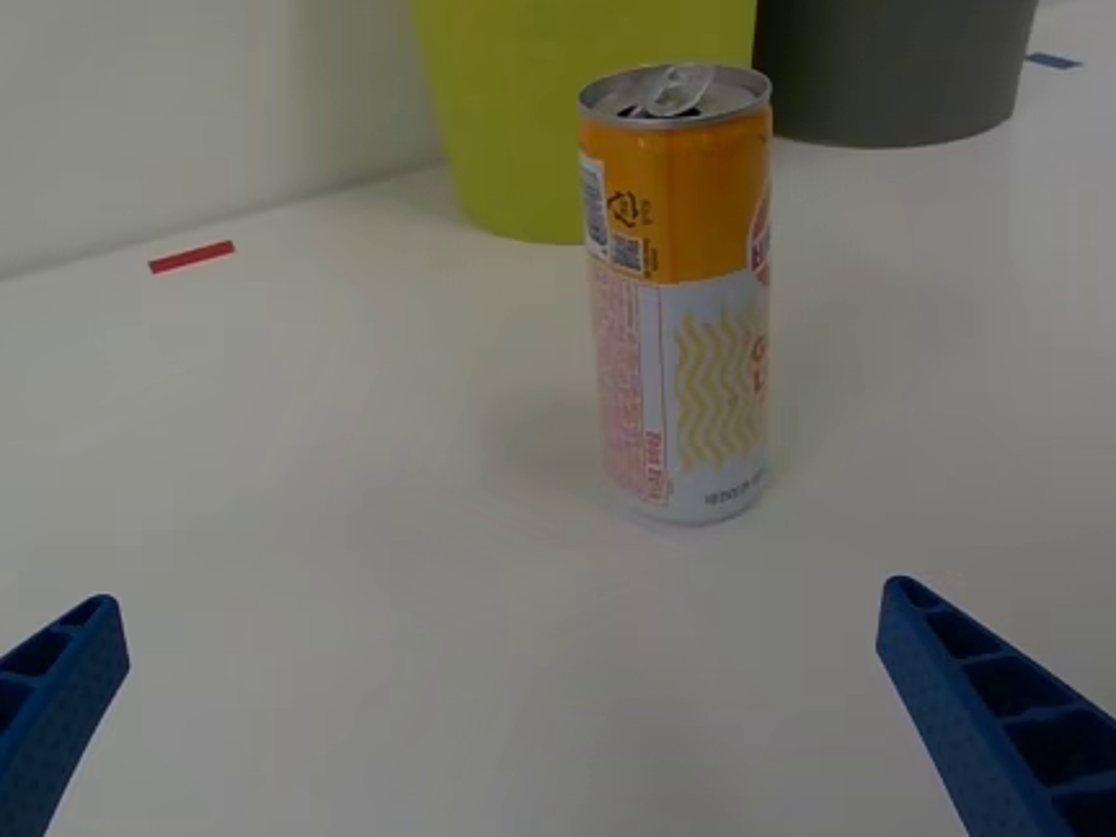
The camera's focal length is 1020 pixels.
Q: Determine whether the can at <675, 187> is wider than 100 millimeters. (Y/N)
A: N.
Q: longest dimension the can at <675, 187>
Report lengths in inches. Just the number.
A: 5.4
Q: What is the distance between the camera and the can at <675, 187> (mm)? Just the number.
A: 261
